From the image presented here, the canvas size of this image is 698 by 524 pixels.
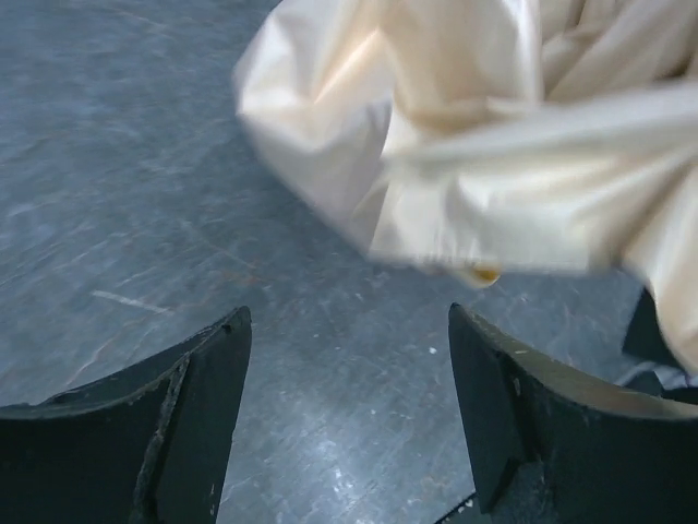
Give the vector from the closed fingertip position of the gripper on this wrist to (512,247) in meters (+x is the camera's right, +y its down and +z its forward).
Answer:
(0.067, -0.026, 0.028)

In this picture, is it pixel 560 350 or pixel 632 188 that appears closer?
pixel 632 188

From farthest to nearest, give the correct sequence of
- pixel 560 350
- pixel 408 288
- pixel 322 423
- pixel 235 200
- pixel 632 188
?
pixel 560 350
pixel 408 288
pixel 235 200
pixel 322 423
pixel 632 188

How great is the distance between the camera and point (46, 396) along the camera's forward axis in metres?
0.337

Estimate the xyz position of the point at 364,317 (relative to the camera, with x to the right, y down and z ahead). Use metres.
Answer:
(0.010, 0.058, 0.462)

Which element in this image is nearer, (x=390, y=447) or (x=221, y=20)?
(x=390, y=447)

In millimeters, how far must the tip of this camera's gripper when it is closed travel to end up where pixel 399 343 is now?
329

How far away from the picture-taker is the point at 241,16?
1.709ft

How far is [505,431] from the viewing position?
94 mm

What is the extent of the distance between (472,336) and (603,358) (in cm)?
55.8

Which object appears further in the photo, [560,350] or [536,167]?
[560,350]

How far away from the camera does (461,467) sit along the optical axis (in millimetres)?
450

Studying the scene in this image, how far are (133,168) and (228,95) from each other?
0.138m

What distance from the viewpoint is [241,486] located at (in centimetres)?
36.9

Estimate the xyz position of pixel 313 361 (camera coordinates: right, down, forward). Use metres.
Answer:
(-0.042, 0.098, 0.426)

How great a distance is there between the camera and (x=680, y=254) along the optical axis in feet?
0.519

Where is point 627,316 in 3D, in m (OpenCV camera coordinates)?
(0.397, 0.077, 0.618)

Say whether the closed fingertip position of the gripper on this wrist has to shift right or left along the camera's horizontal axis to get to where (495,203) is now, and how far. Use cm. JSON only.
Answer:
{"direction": "right", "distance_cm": 5.8}

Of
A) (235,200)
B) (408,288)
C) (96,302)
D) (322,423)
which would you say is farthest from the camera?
(408,288)

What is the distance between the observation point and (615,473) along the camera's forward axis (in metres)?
0.057

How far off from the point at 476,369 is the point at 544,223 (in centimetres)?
8.1

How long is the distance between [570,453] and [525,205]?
12.0 centimetres

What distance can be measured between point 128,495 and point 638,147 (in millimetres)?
187

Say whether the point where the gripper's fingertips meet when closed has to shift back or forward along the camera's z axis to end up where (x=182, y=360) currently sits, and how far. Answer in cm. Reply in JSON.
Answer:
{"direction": "back", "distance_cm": 5.3}

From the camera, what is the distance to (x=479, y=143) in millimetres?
165

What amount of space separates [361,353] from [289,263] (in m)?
0.120

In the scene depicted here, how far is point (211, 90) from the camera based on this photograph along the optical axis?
47.4 centimetres
